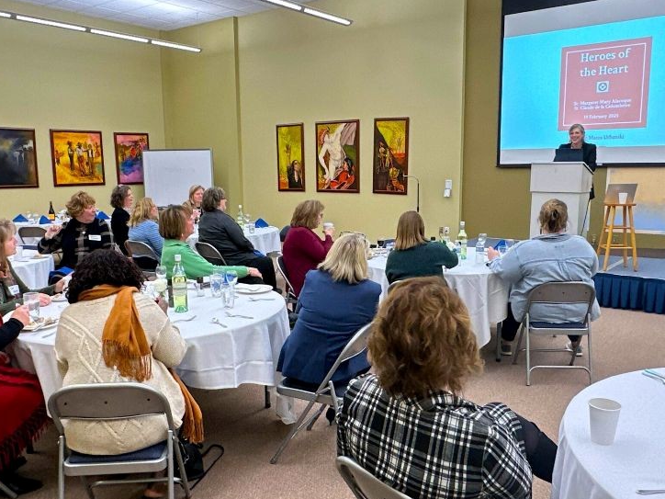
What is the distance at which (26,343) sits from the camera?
9.40 feet

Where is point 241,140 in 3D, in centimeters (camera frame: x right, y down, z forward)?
(-175, -209, 1143)

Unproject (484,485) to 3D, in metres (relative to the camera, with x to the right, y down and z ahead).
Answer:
(0.38, 0.60, 1.48)

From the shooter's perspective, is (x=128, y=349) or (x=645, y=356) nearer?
(x=128, y=349)

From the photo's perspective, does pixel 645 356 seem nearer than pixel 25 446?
No

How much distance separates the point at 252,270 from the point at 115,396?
8.99 feet

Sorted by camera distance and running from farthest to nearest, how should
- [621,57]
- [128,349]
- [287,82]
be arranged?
[287,82] > [621,57] > [128,349]

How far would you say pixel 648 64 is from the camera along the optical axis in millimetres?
7417

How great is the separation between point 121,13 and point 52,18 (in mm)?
1184

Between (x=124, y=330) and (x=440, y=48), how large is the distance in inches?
301

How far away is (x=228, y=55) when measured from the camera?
11379 millimetres

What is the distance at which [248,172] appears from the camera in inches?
450

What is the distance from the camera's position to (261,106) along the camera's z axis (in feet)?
36.3

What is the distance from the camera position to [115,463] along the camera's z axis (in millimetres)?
2370

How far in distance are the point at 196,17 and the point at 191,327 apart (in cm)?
948

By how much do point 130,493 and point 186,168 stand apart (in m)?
9.23

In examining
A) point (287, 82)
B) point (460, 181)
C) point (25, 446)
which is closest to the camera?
point (25, 446)

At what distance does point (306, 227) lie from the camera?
16.3 ft

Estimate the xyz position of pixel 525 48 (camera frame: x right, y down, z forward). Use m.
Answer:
(2.68, -2.78, 8.29)

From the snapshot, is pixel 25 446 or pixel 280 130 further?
pixel 280 130

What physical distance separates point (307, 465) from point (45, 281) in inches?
142

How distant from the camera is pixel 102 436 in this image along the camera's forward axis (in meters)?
2.38

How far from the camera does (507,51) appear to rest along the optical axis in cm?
841
